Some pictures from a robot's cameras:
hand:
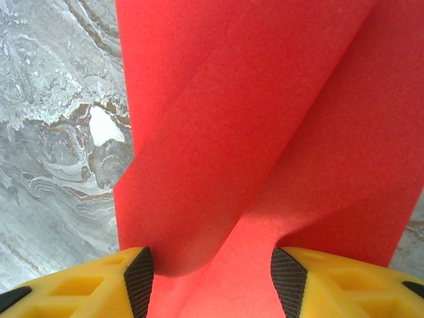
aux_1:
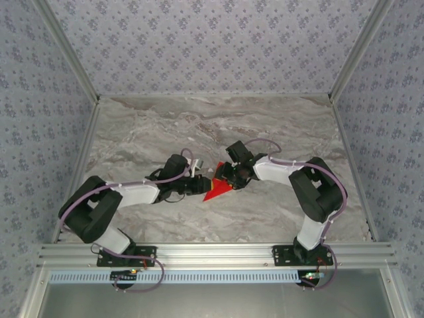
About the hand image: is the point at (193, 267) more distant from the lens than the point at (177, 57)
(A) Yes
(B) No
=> A
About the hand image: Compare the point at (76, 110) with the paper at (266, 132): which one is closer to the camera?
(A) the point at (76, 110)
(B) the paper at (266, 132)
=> B
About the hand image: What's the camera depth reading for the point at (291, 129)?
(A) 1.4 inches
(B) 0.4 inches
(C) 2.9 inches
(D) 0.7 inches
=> C
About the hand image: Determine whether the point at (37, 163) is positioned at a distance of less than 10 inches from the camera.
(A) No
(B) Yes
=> B
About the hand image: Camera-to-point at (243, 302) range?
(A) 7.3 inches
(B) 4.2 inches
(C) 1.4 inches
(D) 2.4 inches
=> B
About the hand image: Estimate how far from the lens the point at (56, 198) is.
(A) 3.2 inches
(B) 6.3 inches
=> B
